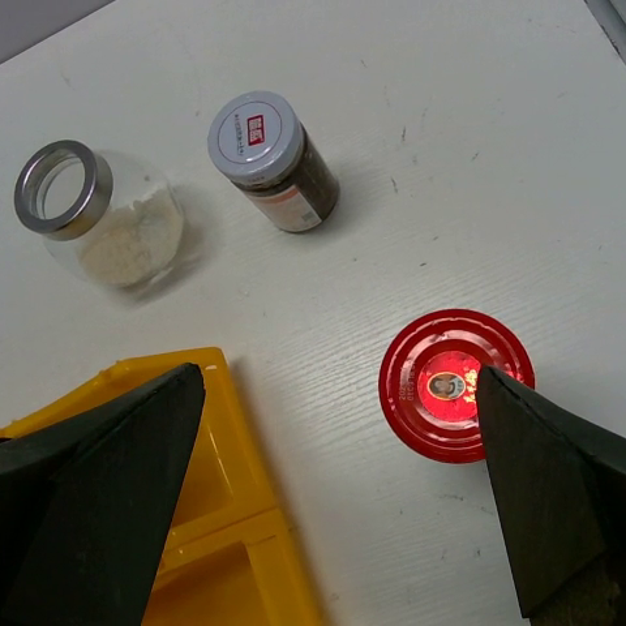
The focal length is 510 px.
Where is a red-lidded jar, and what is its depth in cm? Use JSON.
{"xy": [433, 361], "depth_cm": 22.1}
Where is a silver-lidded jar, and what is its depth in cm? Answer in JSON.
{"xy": [262, 149], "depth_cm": 31.7}
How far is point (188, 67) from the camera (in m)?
0.474
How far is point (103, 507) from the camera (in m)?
0.093
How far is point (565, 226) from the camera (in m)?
0.353
